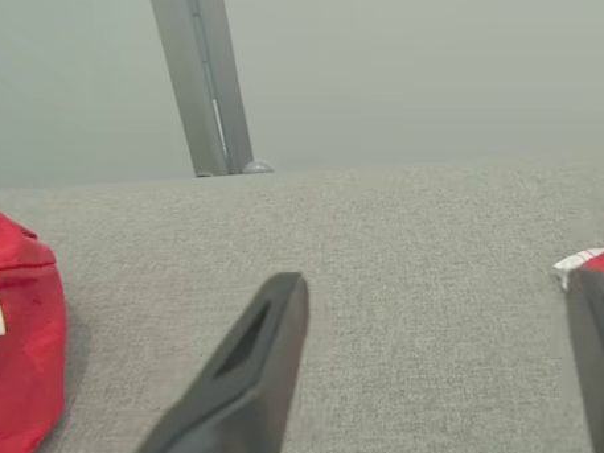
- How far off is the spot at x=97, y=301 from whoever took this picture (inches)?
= 13.4
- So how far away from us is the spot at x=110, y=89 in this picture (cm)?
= 77.3
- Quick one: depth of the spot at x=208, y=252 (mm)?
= 371
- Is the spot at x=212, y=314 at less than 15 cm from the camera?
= no
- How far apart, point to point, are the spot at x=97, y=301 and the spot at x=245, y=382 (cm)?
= 27.1
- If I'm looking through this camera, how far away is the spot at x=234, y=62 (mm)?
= 753
